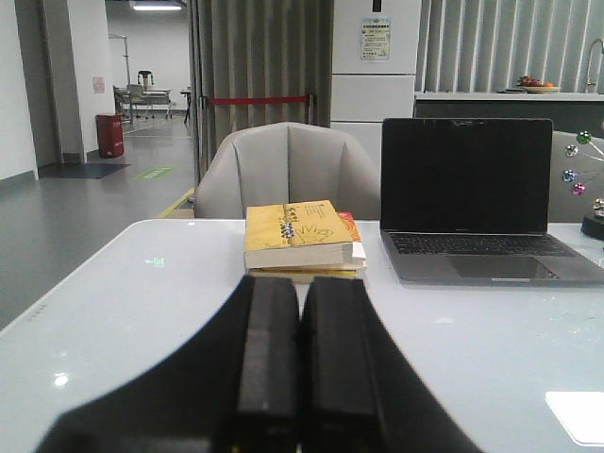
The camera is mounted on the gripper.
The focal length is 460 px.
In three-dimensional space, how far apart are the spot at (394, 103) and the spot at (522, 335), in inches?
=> 107.2 inches.
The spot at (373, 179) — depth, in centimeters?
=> 109.8 centimeters.
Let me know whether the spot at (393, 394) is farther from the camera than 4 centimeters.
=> Yes.
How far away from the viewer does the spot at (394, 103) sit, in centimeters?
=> 308.7 centimeters.
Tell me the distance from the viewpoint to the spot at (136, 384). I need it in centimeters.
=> 7.1 centimeters.
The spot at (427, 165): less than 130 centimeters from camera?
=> Yes.
